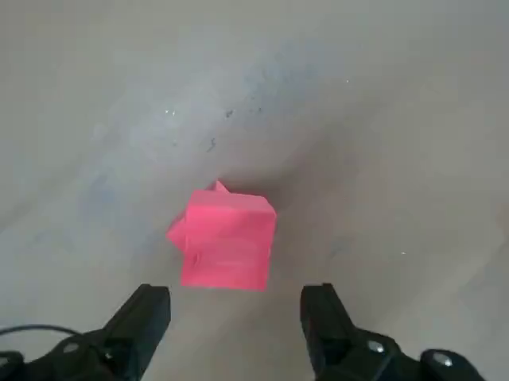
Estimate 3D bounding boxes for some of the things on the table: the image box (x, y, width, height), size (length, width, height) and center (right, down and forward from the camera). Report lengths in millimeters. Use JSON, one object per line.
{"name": "pink paper box", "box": [167, 182, 110, 109], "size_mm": [79, 61, 120], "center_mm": [-33, 29, 272]}

